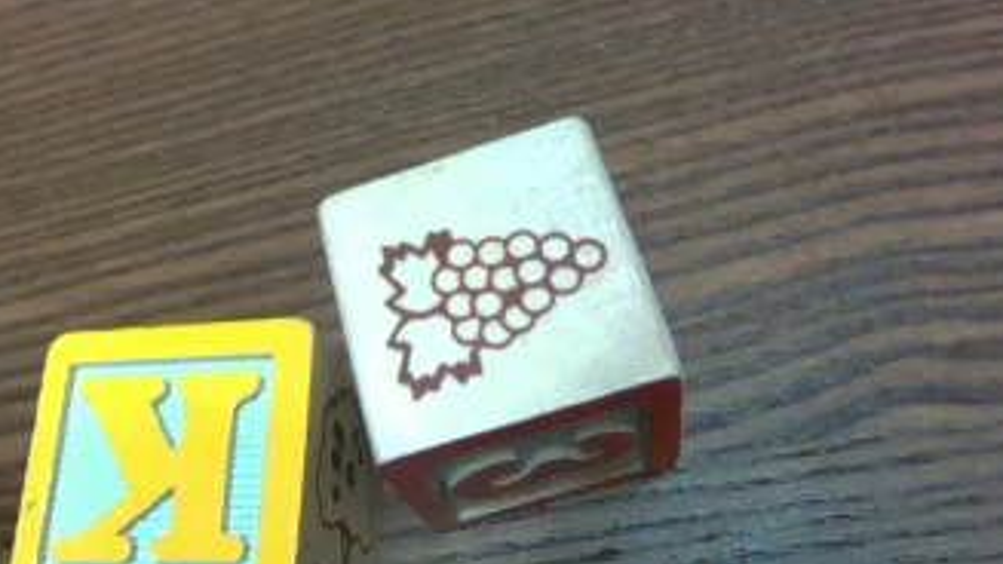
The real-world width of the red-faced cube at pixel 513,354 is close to 3 centimeters.
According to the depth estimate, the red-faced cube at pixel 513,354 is 9 centimeters from the camera.
